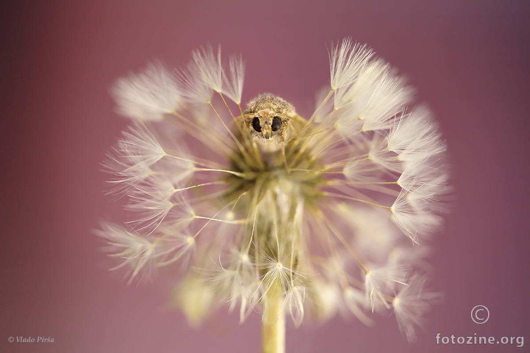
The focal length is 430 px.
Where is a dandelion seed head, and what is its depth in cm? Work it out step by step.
Position in the image: (280, 192)
Endpoints: (105, 166), (441, 213)
Span in pixels = sqrt((441 - 105)**2 + (213 - 166)**2) = 339 px
Physical span ~ 4.0 cm
Depth = focal length * physical span / span in pixels = 430 * 4.0 / 339 = 5.1 cm
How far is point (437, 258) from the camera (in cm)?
7.3
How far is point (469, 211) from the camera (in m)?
0.072
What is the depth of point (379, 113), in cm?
4.7
